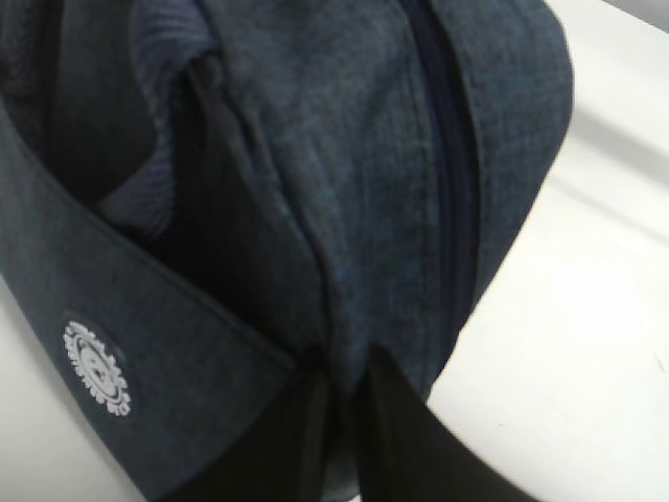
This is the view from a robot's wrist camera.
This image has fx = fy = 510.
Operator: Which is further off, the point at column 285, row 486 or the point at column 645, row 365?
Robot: The point at column 645, row 365.
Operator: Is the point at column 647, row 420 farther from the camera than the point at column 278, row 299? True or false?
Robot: True.
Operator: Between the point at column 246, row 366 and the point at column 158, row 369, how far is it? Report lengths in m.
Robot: About 0.04 m.
